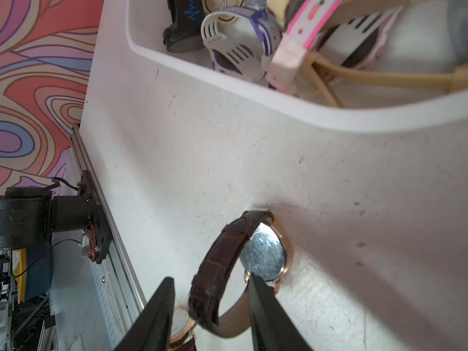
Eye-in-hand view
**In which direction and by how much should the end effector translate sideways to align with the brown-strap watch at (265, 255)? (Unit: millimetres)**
33 mm right

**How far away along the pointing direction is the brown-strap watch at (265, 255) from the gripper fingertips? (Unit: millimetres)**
about 33 mm

